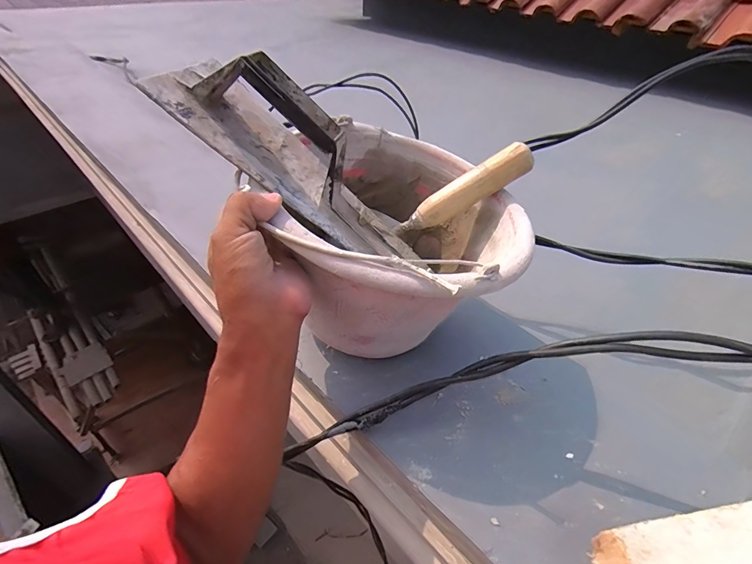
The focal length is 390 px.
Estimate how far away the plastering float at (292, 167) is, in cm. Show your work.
Endpoints: (187, 67), (417, 258)
True span ≈ 25.4 cm
Span in pixels = √((417 − 187)² + (258 − 67)²) = 299 px
Distance = focal length × true span ÷ span in pixels = 390 × 25.4 ÷ 299 = 33.1 cm
